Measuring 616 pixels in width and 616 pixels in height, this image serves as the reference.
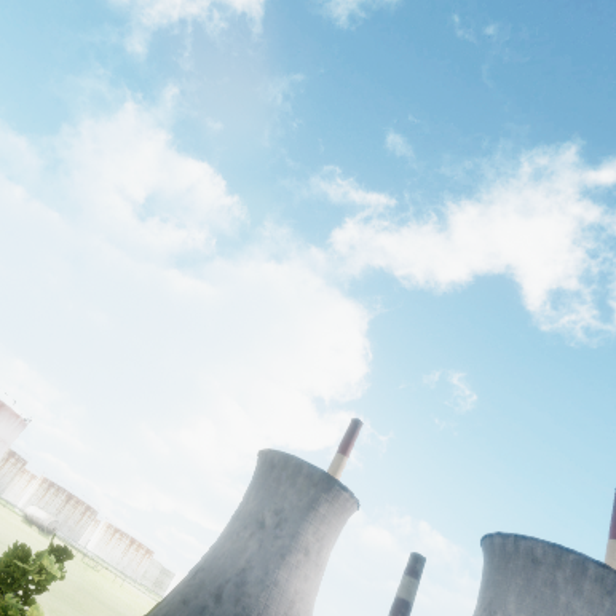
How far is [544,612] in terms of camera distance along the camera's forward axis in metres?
77.1

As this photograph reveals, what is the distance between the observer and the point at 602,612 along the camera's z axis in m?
76.9

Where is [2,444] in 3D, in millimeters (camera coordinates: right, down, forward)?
(-31723, 14084, 50447)

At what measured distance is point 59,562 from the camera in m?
23.8

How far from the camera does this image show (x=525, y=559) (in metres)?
82.6

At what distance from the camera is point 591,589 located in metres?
78.0

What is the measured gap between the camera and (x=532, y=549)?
82515 mm

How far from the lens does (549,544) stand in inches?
3213

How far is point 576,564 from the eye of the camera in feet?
260

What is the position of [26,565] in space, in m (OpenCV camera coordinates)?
(-12.76, 11.57, 22.13)

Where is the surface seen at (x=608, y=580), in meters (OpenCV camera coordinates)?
(43.25, 39.75, 78.53)

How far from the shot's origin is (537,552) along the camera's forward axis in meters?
82.0
